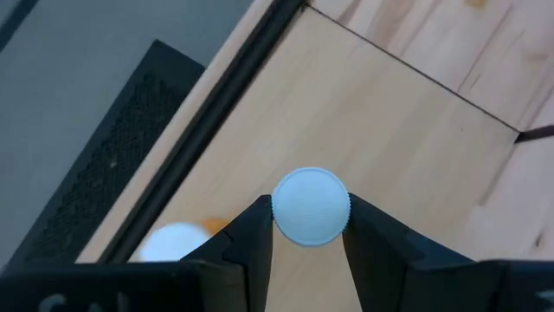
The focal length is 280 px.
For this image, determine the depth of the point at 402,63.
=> Depth: 0.229 meters.
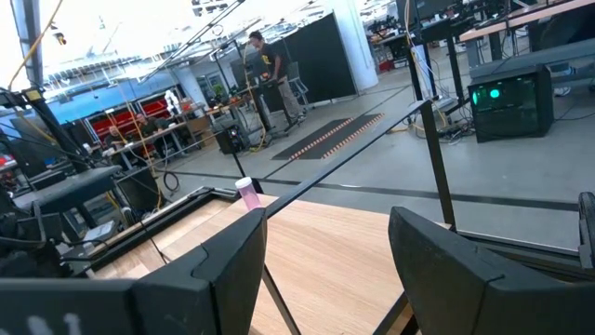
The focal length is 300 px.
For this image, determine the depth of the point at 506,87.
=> Depth: 2.103 meters.
